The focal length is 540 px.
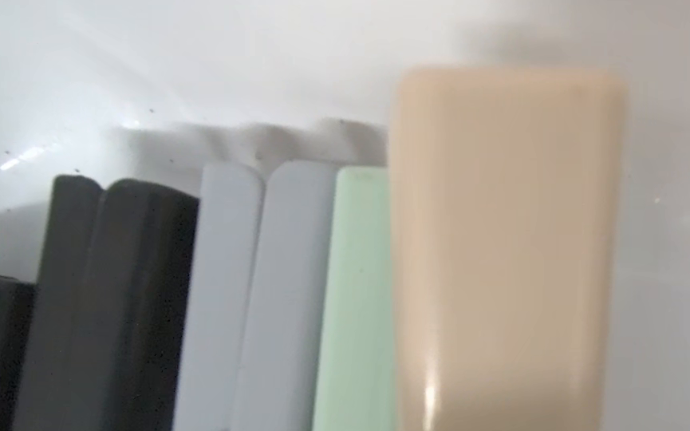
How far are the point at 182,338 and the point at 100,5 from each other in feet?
0.21

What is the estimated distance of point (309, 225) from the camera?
12.0 cm

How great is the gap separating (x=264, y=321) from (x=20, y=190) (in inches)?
3.90

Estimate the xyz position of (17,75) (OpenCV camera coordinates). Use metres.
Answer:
(-0.071, -0.028, 0.153)

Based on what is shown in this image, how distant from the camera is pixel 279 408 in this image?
0.11 m

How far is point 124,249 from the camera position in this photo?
136 millimetres

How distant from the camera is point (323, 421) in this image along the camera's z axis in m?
0.10

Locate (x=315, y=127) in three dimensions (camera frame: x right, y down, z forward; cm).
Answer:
(-0.5, -1.8, 13.5)

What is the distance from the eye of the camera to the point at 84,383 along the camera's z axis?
0.14 m

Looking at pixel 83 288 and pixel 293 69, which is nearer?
pixel 293 69

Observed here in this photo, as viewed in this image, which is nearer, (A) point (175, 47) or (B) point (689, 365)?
(B) point (689, 365)

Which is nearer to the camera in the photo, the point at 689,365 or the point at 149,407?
the point at 689,365

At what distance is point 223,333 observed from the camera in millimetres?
124

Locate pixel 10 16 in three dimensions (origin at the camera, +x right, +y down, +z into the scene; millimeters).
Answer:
(-62, -34, 133)

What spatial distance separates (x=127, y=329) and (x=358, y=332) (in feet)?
0.19

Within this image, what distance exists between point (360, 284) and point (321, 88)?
0.04 m

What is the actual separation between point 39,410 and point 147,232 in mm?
46

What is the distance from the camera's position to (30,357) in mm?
144

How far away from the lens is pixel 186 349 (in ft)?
0.42

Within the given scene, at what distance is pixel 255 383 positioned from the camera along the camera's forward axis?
0.12 meters
